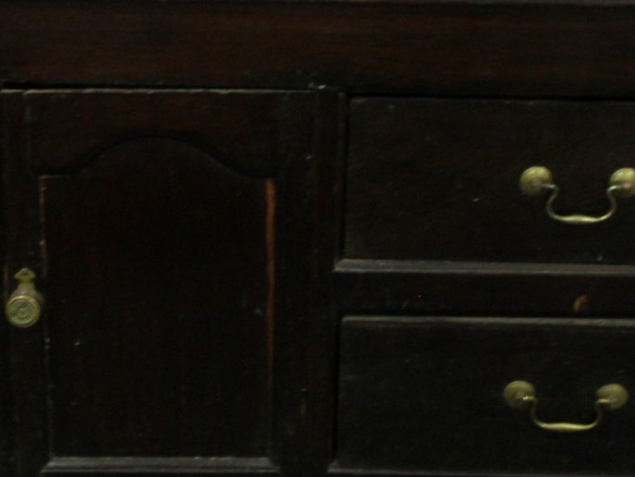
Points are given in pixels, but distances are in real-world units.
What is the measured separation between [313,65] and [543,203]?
27cm

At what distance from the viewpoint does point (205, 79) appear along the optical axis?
168cm

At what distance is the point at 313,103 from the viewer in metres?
1.69

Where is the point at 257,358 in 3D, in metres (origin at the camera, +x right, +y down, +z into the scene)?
(-0.06, 0.12, 1.80)

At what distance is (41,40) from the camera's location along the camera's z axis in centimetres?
166

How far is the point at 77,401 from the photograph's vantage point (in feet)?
5.96

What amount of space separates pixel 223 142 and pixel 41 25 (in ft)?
0.68

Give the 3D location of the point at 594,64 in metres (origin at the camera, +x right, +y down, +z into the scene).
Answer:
(0.26, -0.16, 1.68)

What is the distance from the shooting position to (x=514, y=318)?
1790 millimetres

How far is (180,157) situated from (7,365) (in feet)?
0.97

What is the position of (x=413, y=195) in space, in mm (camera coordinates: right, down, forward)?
(93, -42, 1729)

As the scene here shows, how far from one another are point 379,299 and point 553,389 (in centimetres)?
21

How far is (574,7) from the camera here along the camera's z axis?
5.43ft

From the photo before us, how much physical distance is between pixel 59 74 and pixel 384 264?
0.37m

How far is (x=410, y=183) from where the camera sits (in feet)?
5.65

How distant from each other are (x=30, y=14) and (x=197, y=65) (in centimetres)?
17

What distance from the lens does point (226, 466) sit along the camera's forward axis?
1848 millimetres

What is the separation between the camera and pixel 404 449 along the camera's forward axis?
184 cm
